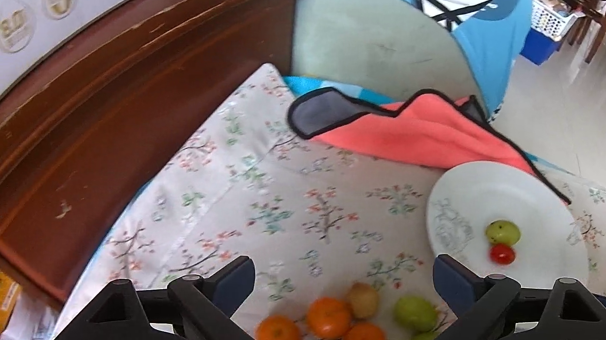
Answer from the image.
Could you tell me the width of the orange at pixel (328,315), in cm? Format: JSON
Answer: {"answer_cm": 3.2}
